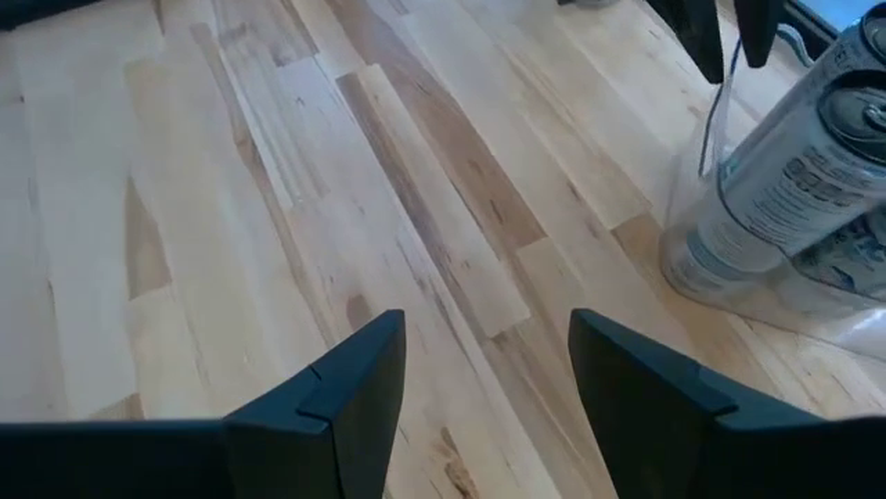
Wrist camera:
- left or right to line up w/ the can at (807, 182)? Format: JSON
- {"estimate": "right"}
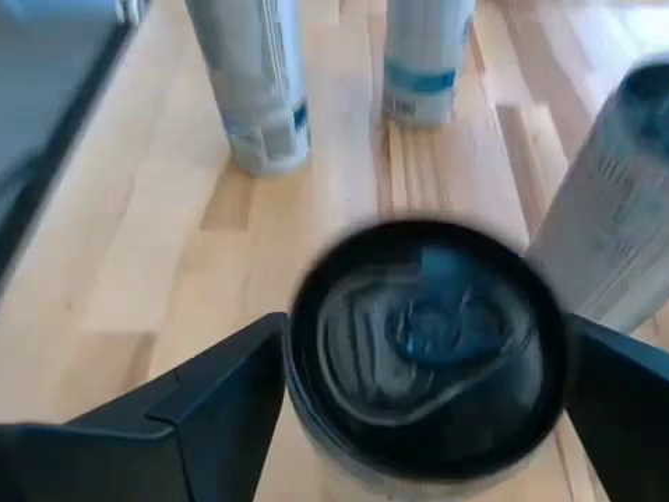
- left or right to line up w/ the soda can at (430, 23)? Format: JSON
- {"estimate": "right"}
